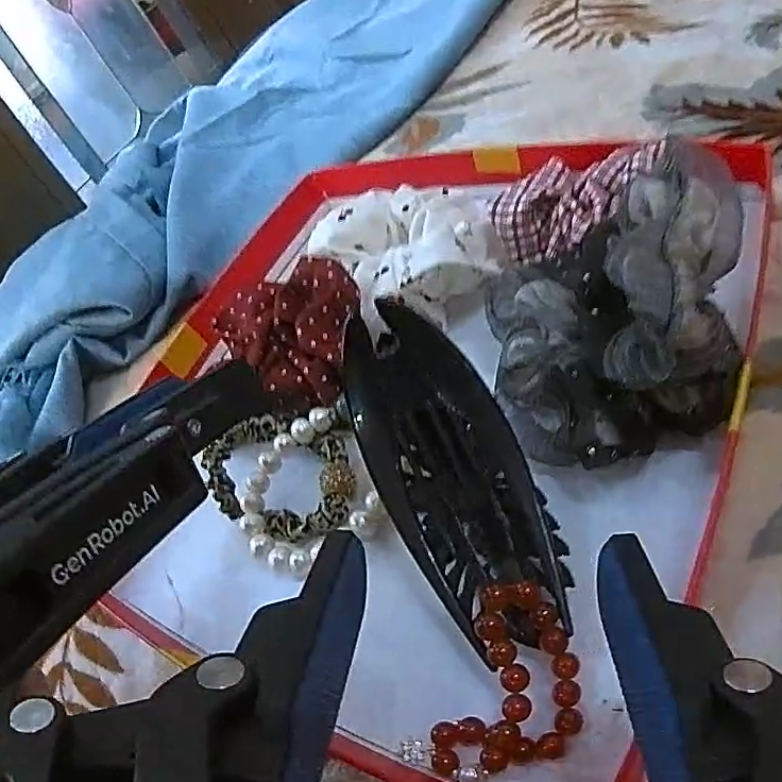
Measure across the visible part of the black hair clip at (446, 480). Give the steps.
Physical size ≈ 4.2 cm
Edge pixels: (387, 509), (519, 446)
Size in pixels = √((519 − 387)² + (509 − 446)²) = 146 px
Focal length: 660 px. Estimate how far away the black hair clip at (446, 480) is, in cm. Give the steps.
Distance from the camera = focal length × physical size ÷ size in pixels = 660 × 4.2 ÷ 146 = 19.0 cm
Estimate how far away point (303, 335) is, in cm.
25.1
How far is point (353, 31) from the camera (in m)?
0.593
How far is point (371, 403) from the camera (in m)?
0.186
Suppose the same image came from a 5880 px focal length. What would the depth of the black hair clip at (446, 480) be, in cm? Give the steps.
Distance from the camera = focal length × physical size ÷ size in pixels = 5880 × 4.2 ÷ 146 = 169.2 cm
